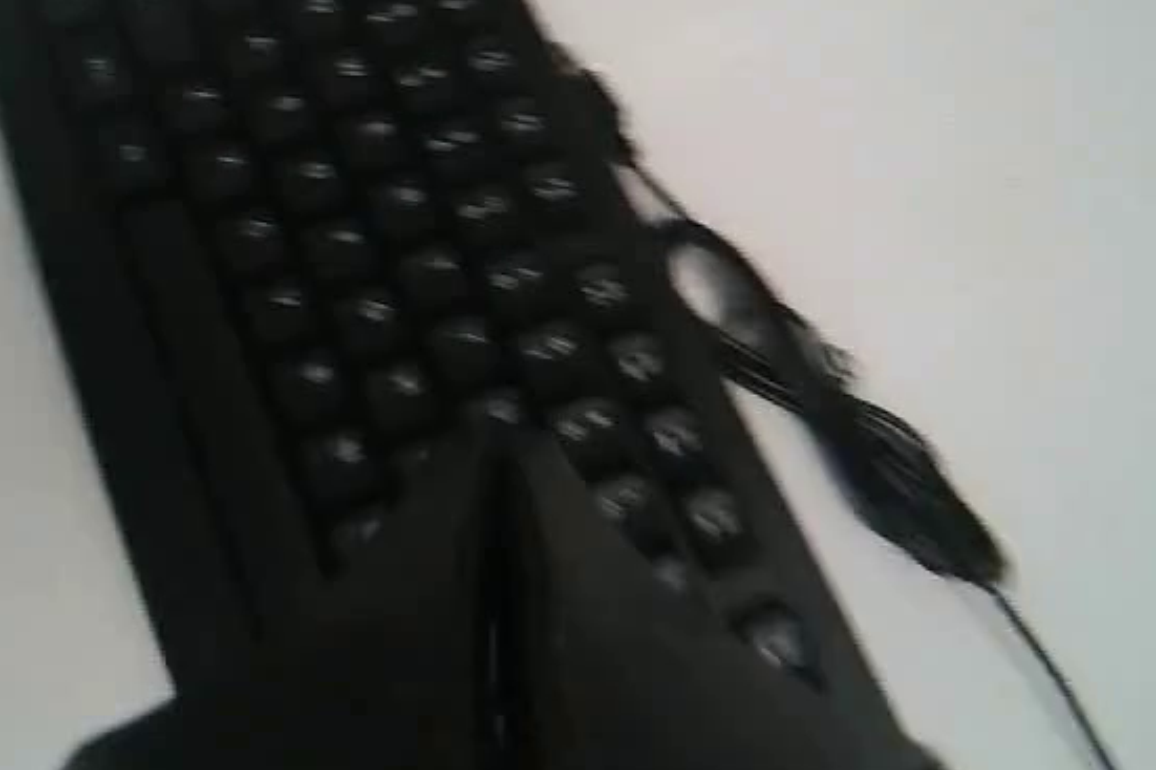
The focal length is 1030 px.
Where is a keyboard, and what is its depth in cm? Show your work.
Position in the image: (338, 233)
Opposite edges: (118, 518), (661, 258)
Size in the image = √((661 − 118)² + (518 − 258)²) = 602 px
True size ≈ 14.2 cm
Distance from the camera = focal length × true size ÷ size in the image = 1030 × 14.2 ÷ 602 = 24.3 cm
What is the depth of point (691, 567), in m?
0.24
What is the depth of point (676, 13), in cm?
31.1
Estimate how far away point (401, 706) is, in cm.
6.1
